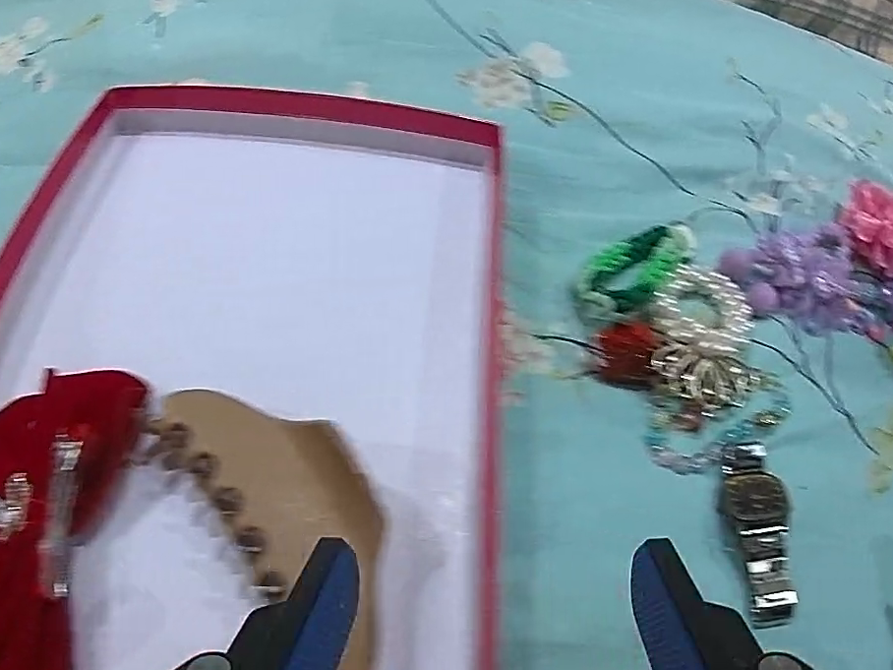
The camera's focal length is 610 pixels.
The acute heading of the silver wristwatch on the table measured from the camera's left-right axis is 83°.
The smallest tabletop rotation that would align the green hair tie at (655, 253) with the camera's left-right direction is 48°.
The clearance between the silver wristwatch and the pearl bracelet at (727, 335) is 42 mm.
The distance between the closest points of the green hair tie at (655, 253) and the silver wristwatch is 73 mm.
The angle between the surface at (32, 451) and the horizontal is 21°.
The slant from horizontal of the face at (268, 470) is 7°.
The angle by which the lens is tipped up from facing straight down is 35°.
